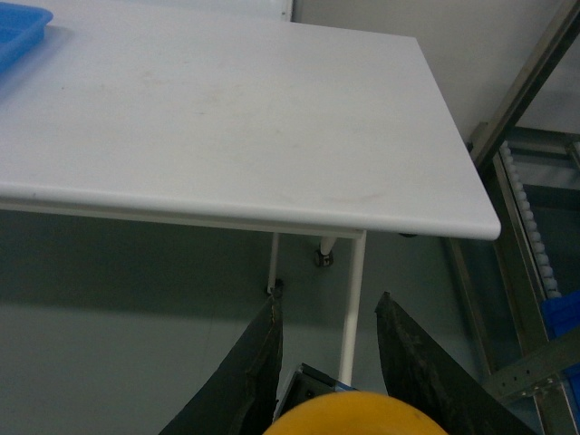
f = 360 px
Work out how far the surface at 418,148 is from the camera's viewpoint. Roughly is fine.
48 cm.

Tell me the distance between the surface at 45,25 and the surface at 459,370. Roughly is fine.
73 cm.

Camera-to-surface at 392,365 range? Roughly is fine.
9 cm.

